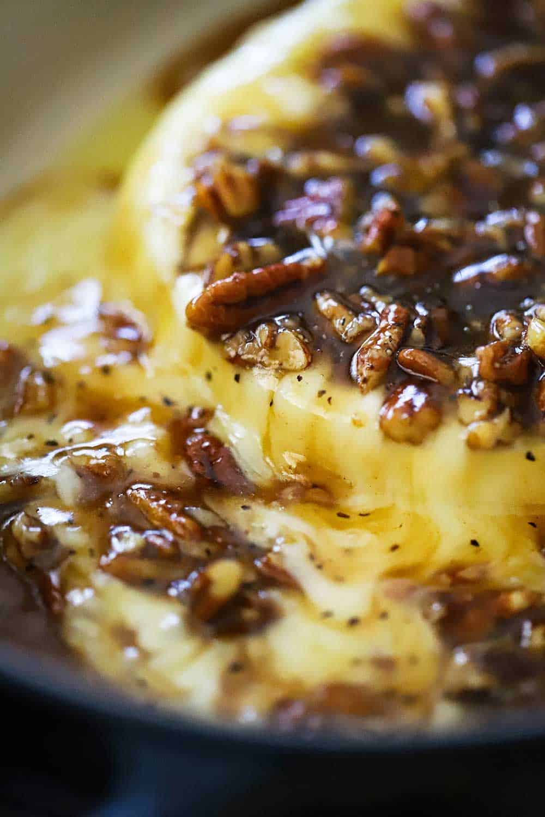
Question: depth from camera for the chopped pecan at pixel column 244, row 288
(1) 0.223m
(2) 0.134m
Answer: 1

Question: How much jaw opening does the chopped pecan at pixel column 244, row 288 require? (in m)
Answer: 0.008m

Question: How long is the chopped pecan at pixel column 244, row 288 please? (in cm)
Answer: 2.5cm

